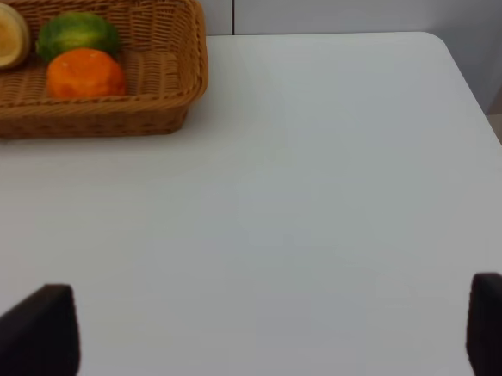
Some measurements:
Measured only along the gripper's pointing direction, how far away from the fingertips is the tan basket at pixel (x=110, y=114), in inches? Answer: 14.3 inches
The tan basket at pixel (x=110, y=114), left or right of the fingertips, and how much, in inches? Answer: Left 5.3 inches
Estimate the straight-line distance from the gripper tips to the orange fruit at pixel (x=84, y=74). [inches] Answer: 17.1 inches
